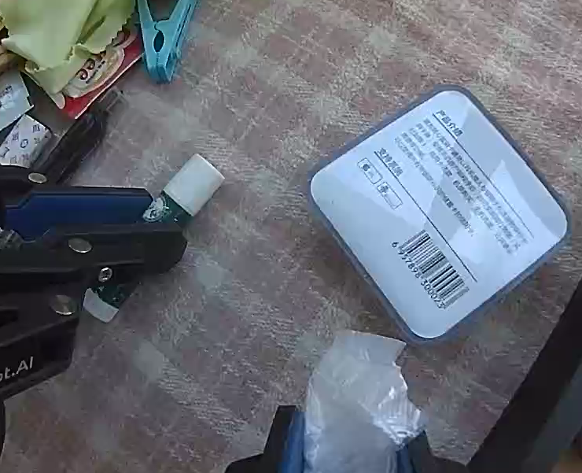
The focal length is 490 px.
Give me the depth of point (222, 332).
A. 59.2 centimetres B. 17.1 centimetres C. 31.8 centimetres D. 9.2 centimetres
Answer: B
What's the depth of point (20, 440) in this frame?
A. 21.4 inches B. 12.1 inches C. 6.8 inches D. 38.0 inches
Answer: C
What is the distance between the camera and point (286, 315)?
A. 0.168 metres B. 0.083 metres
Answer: A
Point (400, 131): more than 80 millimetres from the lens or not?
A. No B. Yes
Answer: B
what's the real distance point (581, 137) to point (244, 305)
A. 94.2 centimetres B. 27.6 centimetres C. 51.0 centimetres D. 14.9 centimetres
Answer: D
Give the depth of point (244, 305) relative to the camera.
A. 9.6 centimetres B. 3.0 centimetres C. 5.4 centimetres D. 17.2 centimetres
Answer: D
